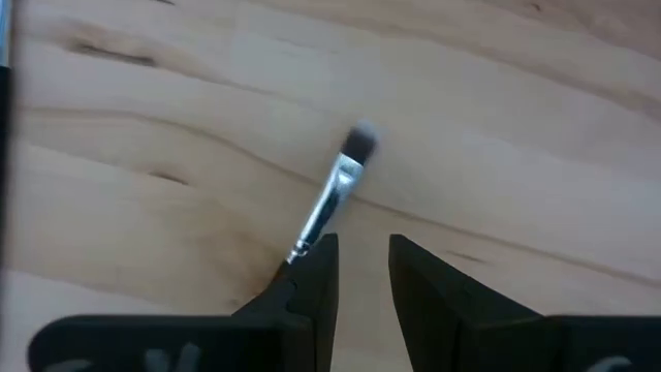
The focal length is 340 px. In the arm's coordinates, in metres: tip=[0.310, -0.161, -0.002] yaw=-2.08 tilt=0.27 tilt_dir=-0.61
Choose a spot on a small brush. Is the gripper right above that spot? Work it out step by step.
Small brush: at (333, 202)
Where the gripper would land: (360, 237)
Offset right in the picture ≈ -0.010 m
Offset up in the picture ≈ 0.013 m
Picture right, in the arm's axes = (cos(yaw), sin(yaw)) = (cos(-2.08), sin(-2.08)) = (-0.487, -0.873)
Picture up, in the arm's axes = (-sin(yaw), cos(yaw)) = (0.873, -0.487)
Move = offset right × picture right + offset up × picture up = -0.010 × (-0.487, -0.873) + 0.013 × (0.873, -0.487) = (0.016, 0.002) m
Goal = tip + move = (0.310, -0.161) + (0.016, 0.002) = (0.326, -0.159) m
Distance to move = √(0.016² + 0.002²) = 0.016 m
Lined up (within 0.02 m)? 0.016 < 0.02, so yes
